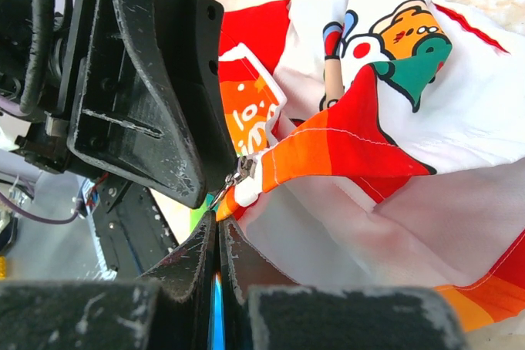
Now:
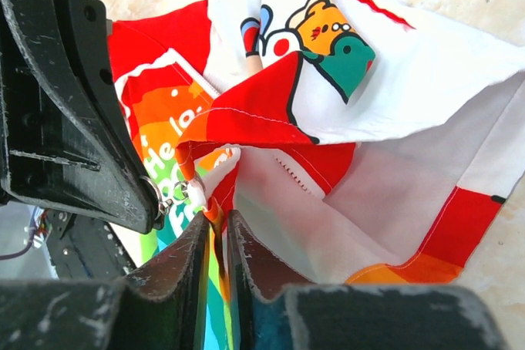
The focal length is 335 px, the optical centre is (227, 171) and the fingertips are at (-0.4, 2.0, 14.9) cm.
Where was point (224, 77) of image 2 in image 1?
[293, 76]
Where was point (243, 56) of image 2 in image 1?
[322, 59]
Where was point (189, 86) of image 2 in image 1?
[255, 81]
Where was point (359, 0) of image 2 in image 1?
[450, 16]
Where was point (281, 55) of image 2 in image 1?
[360, 57]
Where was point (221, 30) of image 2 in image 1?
[300, 31]
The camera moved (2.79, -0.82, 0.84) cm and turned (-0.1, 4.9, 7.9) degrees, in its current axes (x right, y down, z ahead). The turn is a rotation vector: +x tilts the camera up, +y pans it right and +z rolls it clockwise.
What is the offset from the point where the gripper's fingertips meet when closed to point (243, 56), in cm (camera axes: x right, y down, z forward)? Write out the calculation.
In image 1: (322, 59)
Lens distortion: small
With the camera's turn undone = (322, 59) rotated by (0.1, -4.9, -7.9) degrees = (276, 51)
Shift in x = 276 − 243 = 33 px
Pixels from centre = 276 − 227 = 49 px
Depth = (focal length × move right − pixels from centre × move ahead) ÷ shift = (335 × 2.79 − 49 × 0.84) ÷ 33 = (934.65 − 41.16) ÷ 33 = 893.49 ÷ 33 = 27.1 cm
Right of the camera = (x − centre x) × depth ÷ focal length = (243 − 227) × 27.1 ÷ 335 = 1.3 cm
Down from the camera = (y − centre y) × depth ÷ focal length = (56 − 171) × 27.1 ÷ 335 = -9.3 cm
From the fingertips = (right, down, depth) − fingertips = (1.3, -9.3, 27.1) − (-0.4, 2.0, 14.9) = (1.7, -11.3, 12.2) cm
Between the fingers? no
